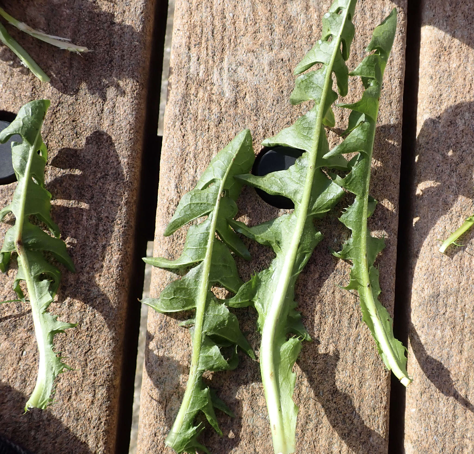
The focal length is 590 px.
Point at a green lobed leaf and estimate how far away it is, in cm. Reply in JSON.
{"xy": [365, 202], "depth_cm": 25.3}
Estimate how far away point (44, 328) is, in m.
0.25
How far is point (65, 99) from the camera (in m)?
0.28
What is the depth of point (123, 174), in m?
0.28
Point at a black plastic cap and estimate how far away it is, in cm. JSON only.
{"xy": [275, 165], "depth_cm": 27.3}
